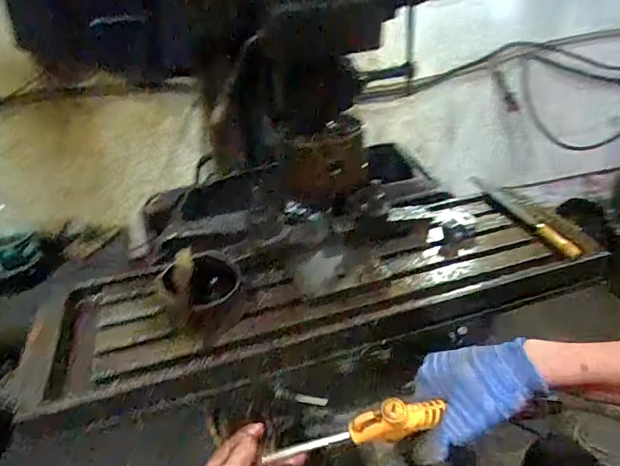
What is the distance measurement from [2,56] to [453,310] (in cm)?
152.2

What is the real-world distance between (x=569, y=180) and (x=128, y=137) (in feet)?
7.103

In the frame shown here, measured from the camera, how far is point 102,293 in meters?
0.650

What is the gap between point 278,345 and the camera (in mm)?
569

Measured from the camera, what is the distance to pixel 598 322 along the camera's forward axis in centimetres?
68.1

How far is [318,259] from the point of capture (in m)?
0.657

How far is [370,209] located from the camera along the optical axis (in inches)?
27.46

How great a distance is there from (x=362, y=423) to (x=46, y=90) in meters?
1.591

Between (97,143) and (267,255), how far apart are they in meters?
1.242

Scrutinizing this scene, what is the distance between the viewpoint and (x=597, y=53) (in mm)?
2052

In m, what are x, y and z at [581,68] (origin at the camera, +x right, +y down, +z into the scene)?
(1.260, -0.763, 2.065)

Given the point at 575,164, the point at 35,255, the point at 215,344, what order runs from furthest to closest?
the point at 575,164
the point at 35,255
the point at 215,344

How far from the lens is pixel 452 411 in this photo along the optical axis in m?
0.355

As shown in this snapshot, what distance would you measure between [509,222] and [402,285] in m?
0.254

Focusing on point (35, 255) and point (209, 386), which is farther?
point (35, 255)

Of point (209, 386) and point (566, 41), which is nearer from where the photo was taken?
point (209, 386)

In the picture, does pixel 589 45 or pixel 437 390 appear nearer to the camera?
pixel 437 390

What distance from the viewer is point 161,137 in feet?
5.474

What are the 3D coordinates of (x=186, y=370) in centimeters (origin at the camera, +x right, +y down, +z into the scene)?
(-15.0, 16.7, 55.1)

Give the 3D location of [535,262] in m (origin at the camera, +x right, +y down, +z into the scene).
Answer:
(0.332, 0.044, 0.657)

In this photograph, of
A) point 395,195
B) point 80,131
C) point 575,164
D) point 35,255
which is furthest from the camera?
point 575,164

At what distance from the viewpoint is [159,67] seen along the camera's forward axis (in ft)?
4.602

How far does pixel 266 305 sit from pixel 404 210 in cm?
27.7
